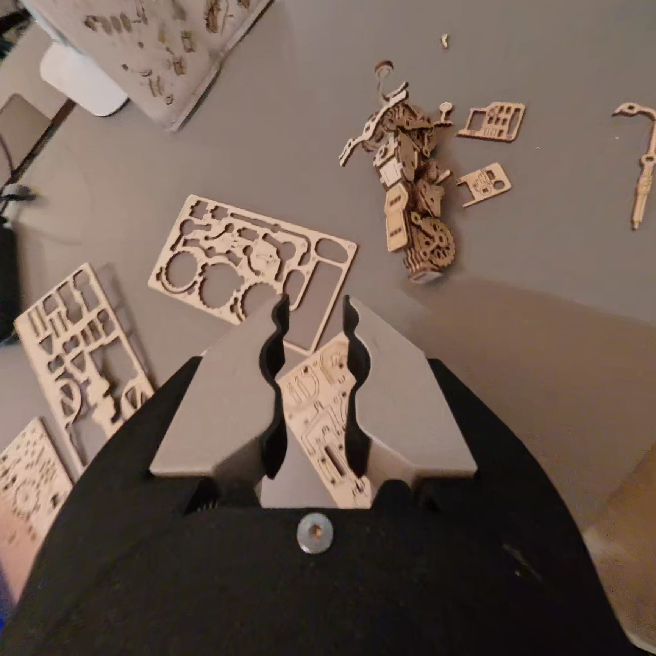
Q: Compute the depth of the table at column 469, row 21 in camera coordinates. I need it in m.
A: 0.238 m
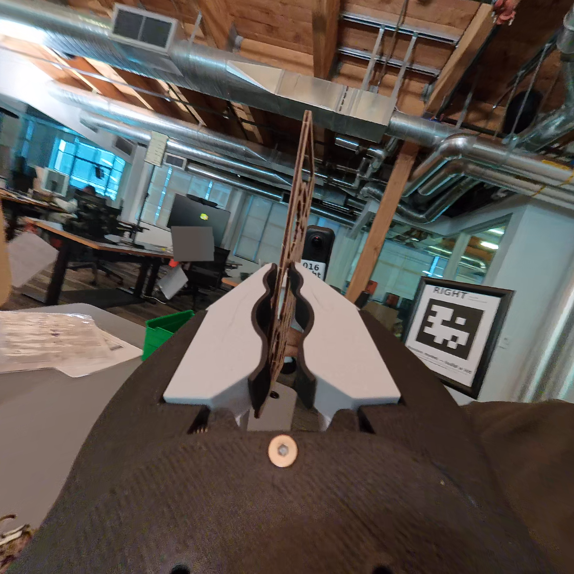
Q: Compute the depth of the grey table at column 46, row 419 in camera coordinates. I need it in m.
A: 0.367 m
